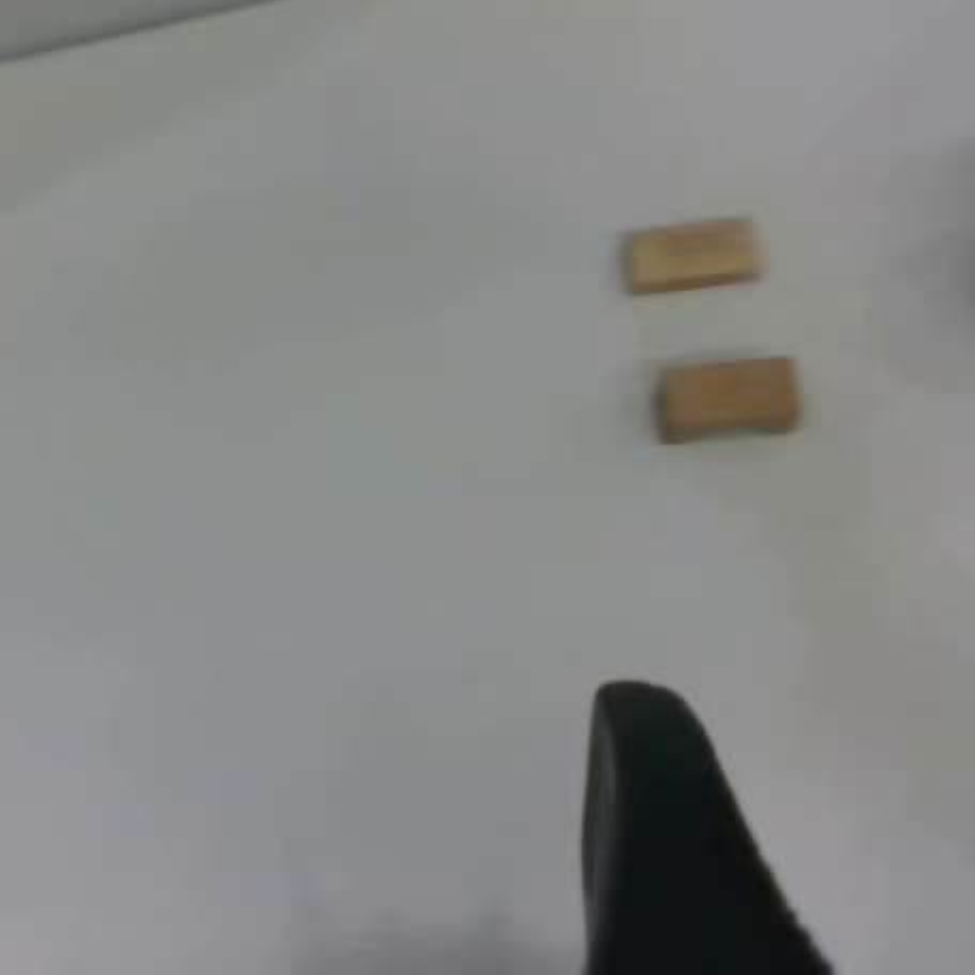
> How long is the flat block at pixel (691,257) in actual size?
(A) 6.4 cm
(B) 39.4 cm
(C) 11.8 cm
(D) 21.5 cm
(A) 6.4 cm
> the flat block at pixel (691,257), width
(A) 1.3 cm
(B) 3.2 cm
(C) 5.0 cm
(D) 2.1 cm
(B) 3.2 cm
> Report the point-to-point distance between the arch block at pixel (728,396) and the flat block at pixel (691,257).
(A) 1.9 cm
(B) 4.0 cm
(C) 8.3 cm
(C) 8.3 cm
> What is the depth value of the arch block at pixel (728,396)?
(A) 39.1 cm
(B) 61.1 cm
(B) 61.1 cm
